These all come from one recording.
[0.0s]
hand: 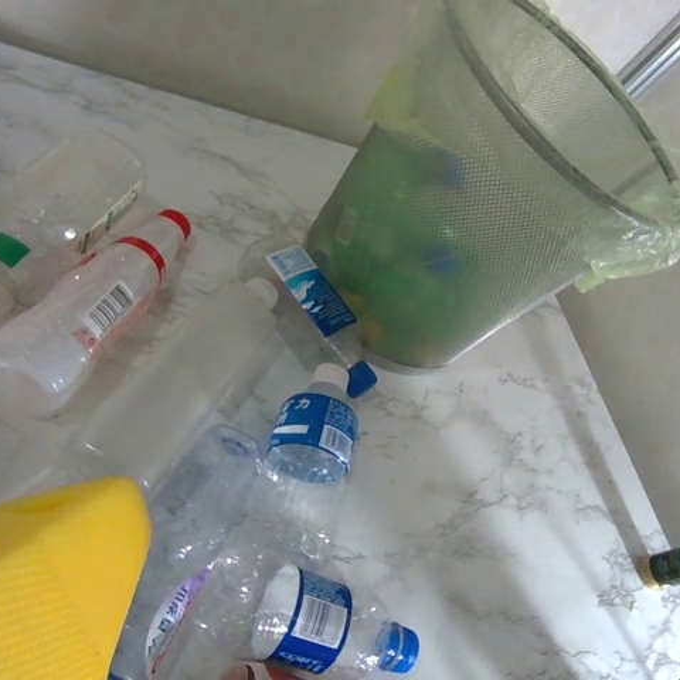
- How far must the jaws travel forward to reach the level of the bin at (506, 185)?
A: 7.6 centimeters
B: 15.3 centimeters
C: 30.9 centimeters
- C
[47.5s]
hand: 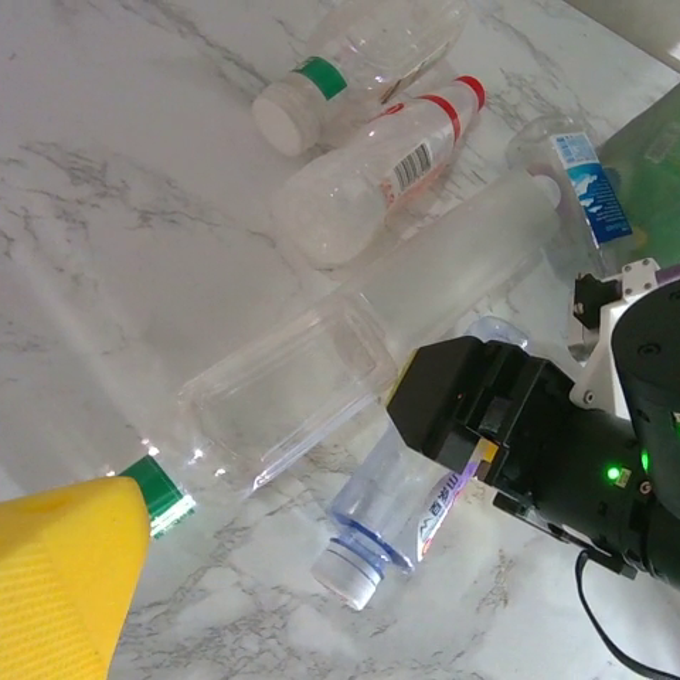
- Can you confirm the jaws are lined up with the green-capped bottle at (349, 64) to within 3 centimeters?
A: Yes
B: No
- B
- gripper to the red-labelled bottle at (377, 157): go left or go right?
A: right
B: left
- B
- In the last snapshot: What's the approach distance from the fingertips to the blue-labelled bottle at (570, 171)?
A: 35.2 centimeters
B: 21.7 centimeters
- A
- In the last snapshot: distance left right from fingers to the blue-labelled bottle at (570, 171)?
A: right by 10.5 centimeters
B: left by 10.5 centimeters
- A
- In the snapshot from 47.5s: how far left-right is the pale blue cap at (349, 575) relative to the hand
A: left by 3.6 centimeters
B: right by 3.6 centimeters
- A
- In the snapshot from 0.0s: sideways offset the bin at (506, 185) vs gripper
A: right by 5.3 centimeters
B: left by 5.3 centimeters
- A
